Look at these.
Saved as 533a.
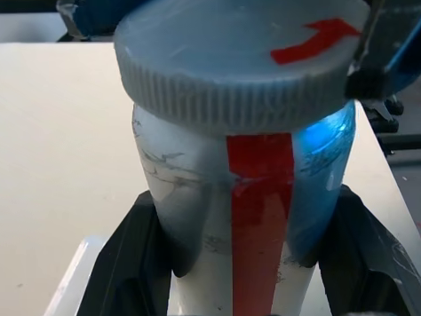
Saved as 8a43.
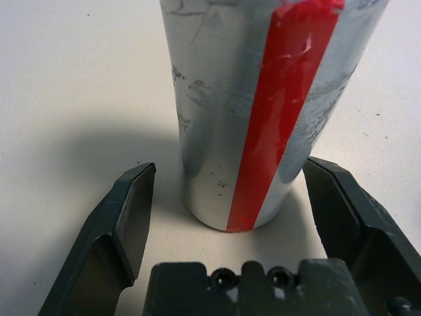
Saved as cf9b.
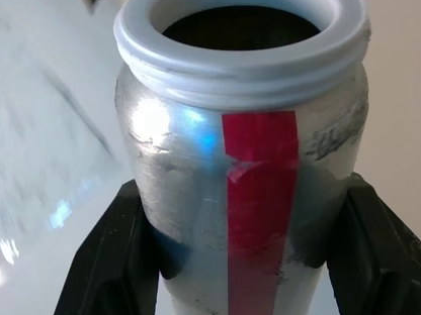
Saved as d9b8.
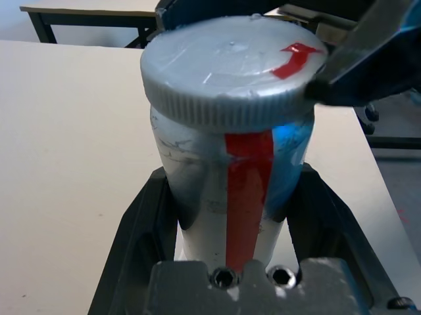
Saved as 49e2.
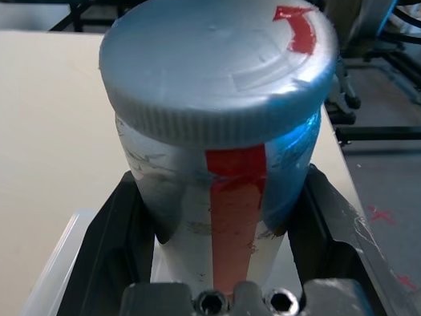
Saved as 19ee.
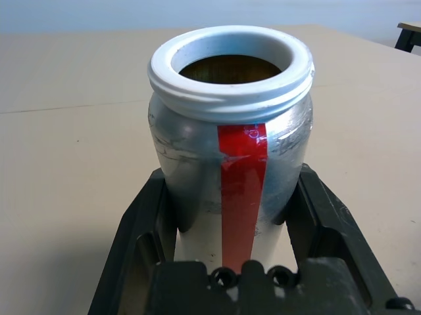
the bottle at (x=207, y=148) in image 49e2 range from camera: 62 millimetres.
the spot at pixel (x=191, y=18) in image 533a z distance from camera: 74 millimetres.
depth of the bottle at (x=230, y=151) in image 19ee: 67 millimetres.
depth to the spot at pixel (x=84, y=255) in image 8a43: 72 millimetres.
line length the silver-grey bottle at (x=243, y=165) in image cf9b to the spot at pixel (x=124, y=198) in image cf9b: 42 millimetres.
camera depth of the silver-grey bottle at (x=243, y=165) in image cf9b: 67 millimetres.
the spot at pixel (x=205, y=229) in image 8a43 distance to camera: 129 millimetres.
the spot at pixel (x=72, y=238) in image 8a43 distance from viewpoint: 122 millimetres.
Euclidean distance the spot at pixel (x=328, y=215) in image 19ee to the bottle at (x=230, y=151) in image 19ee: 38 millimetres.
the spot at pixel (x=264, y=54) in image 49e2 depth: 63 millimetres.
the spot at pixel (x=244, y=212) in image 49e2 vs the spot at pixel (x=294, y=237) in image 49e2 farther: The spot at pixel (x=294, y=237) in image 49e2.
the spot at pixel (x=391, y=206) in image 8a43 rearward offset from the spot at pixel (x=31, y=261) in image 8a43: 20 millimetres.
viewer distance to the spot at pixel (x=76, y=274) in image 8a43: 68 millimetres.
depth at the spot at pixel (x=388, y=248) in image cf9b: 79 millimetres.
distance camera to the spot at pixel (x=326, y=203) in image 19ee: 84 millimetres.
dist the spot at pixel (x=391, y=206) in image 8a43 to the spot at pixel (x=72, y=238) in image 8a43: 162 millimetres.
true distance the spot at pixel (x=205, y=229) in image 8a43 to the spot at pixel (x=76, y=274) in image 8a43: 69 millimetres.
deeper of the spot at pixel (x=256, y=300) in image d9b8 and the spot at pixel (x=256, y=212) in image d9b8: The spot at pixel (x=256, y=212) in image d9b8.
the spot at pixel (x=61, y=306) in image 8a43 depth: 61 millimetres.
